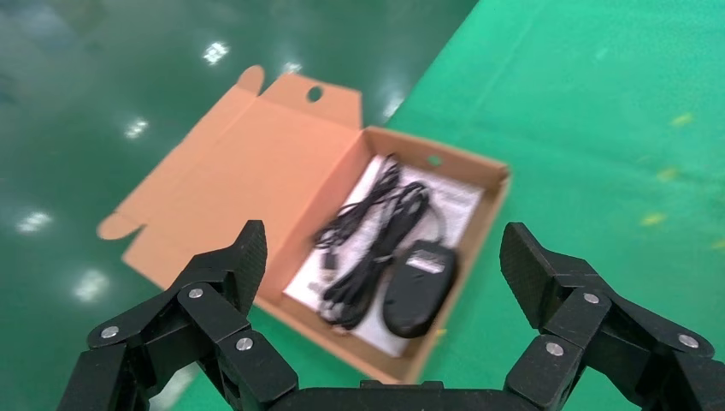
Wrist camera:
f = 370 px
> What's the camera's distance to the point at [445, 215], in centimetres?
40 cm.
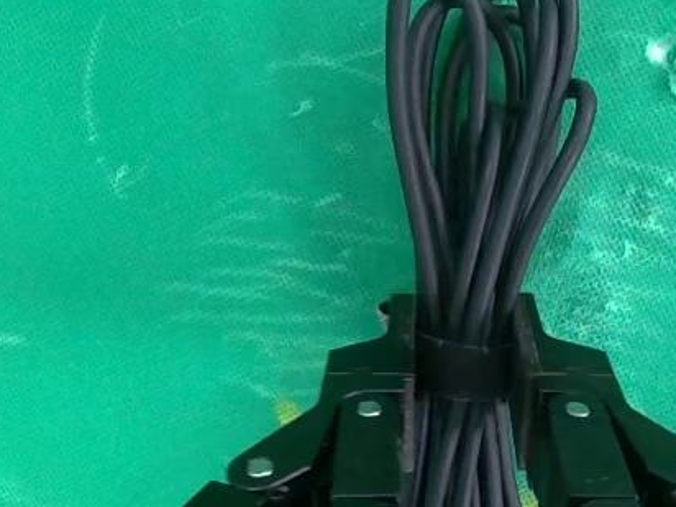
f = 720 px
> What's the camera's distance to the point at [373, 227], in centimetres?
17 cm.
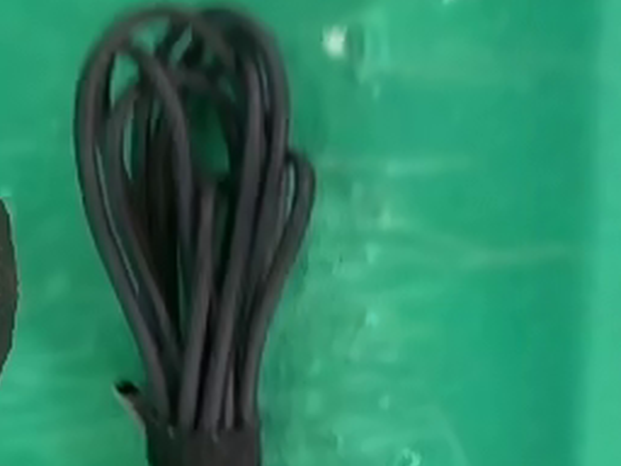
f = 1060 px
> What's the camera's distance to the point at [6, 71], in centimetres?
22 cm.
